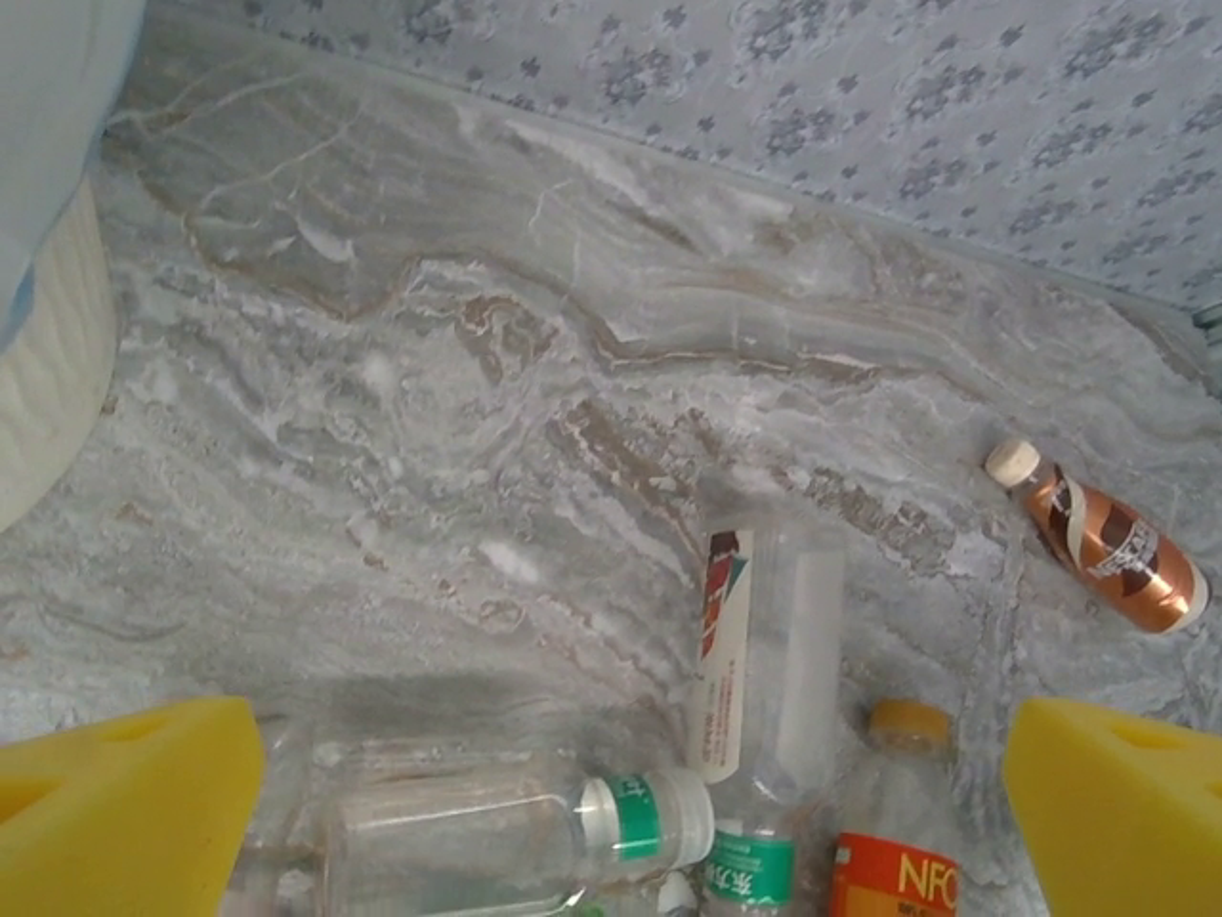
### From this photo, how wide is the gold cap near column 905, row 725? In centimeters, please. Number only.
2.7

### Okay, and how long is the gold cap near column 905, row 725? In centimeters, please. Number only.
4.2

### How far is the gold cap near column 905, row 725 to the white-labelled bottle near column 760, row 725? In centimeters, please. Number only.
11.8

### Say which is more distant from the camera: the gold cap near column 905, row 725 or the white-labelled bottle near column 760, row 725.
gold cap

### So how far away from us is the white cap near column 1012, row 463 in this picture? In centimeters, please. Number only.
50.1

